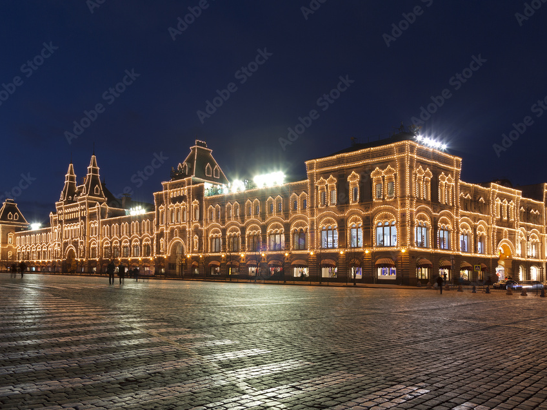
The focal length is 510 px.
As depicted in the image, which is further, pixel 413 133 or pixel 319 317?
pixel 413 133

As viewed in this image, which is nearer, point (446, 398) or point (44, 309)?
point (446, 398)

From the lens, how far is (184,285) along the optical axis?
42.7 meters

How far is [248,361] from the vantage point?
8.72 metres

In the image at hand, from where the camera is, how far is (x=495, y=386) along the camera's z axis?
730 centimetres

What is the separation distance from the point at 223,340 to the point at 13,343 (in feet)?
13.5

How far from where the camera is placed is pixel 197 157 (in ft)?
262

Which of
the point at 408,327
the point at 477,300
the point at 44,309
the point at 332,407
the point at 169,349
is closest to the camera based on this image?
the point at 332,407

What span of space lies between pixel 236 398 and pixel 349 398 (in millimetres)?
1442

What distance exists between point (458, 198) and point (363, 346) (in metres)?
50.9

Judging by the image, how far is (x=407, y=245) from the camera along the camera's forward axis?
50457 millimetres

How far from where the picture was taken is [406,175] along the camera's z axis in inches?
2014

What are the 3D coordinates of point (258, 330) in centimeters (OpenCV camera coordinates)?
(-36, 309, 1257)

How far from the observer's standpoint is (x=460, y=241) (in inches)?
2285

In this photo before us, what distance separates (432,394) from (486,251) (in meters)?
59.9

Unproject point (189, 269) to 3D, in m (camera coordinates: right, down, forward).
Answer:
(-12.72, 9.70, 77.08)

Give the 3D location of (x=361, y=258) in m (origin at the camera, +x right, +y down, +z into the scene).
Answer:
(9.43, 5.70, 54.66)

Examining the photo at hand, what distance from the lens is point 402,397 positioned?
21.7 ft

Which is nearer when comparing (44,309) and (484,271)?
(44,309)

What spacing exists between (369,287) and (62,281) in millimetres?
27792

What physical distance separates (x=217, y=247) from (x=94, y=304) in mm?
54506

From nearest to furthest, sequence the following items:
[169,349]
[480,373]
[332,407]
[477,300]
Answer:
[332,407] < [480,373] < [169,349] < [477,300]

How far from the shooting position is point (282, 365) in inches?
333
